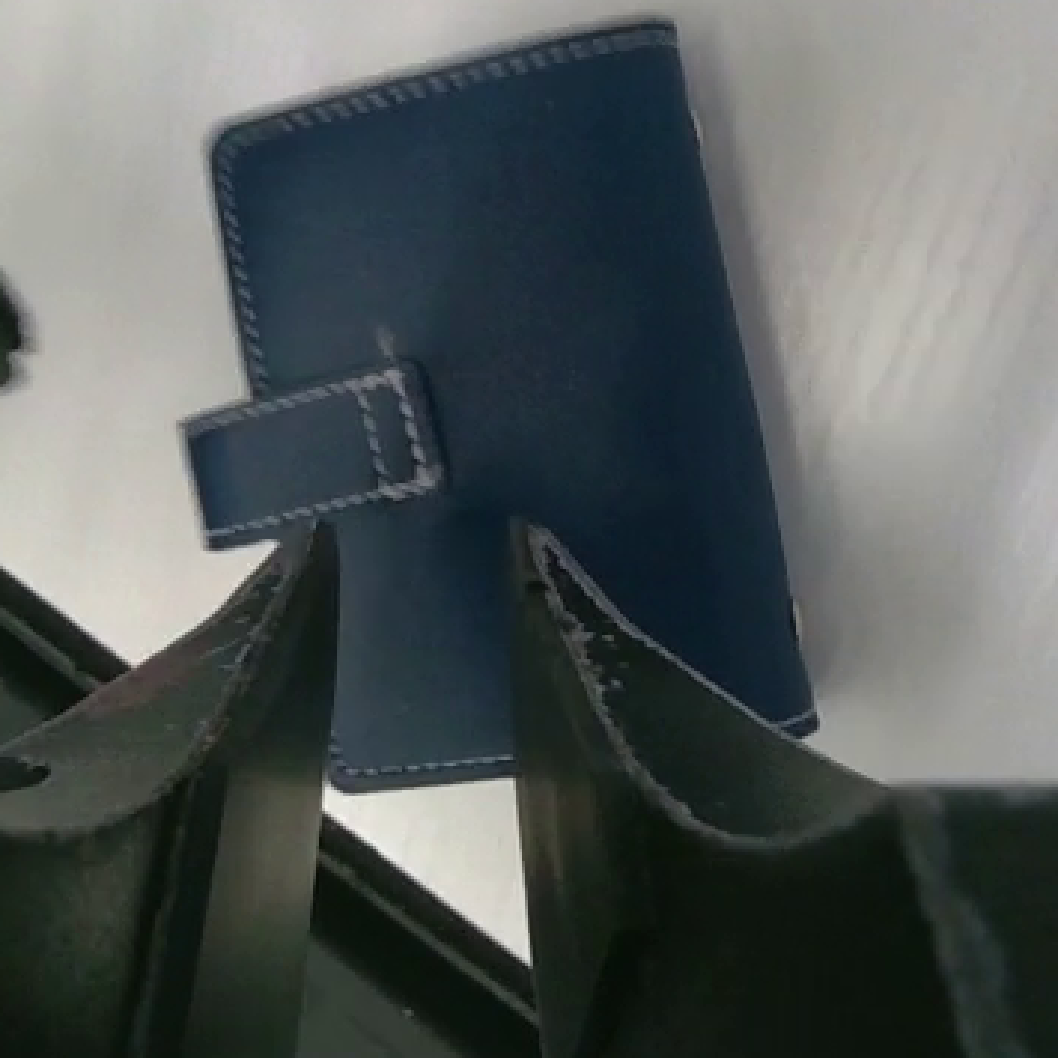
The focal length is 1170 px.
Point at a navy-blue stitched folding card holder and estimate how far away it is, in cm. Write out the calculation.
Position in the image: (472, 251)
Opposite edges: (198, 488), (746, 370)
Apparent size = √((746 − 198)² + (488 − 370)²) = 561 px
Actual size ≈ 8.7 cm
Distance = focal length × actual size ÷ apparent size = 1170 × 8.7 ÷ 561 = 18.1 cm
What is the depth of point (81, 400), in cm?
25.4
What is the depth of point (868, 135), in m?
0.17
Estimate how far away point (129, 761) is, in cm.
7.7
